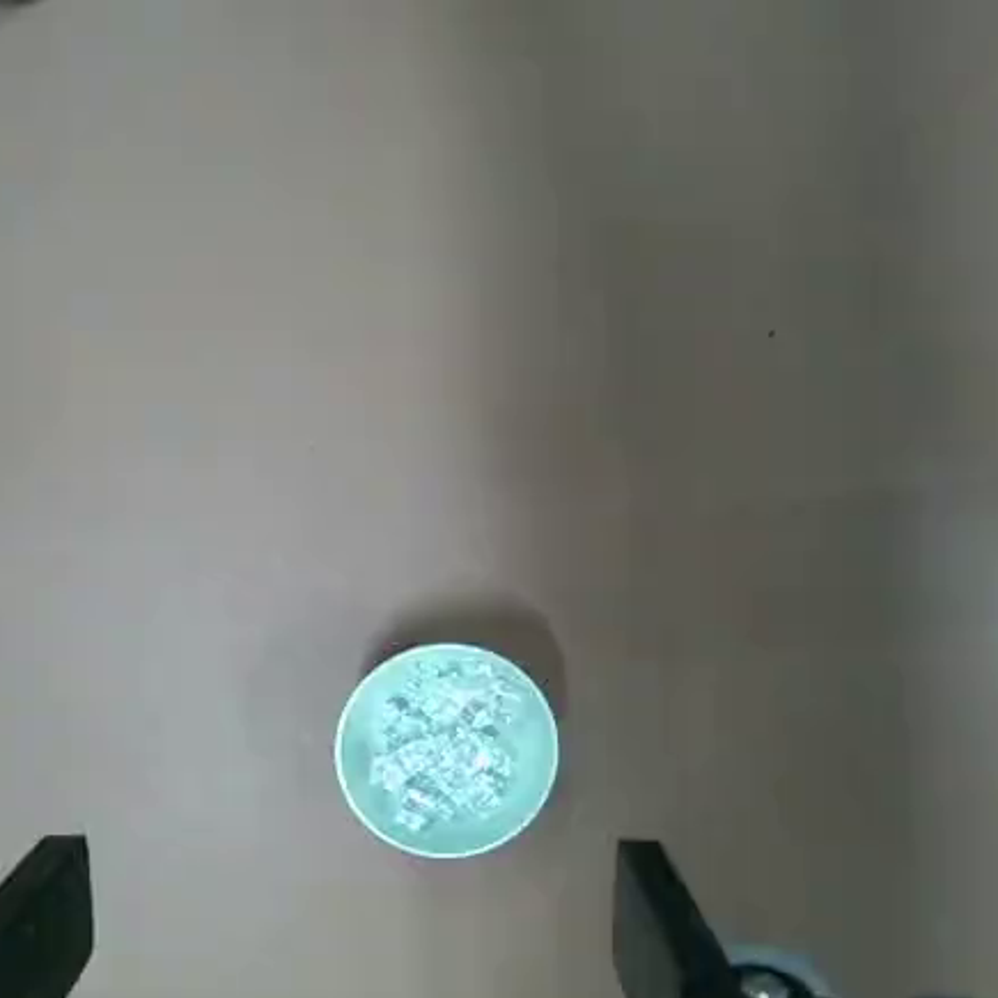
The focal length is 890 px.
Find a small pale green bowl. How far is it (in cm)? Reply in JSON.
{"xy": [531, 739], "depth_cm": 56.2}
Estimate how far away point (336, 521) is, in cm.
57.5
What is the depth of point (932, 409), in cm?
56.7
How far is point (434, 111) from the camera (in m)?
0.546
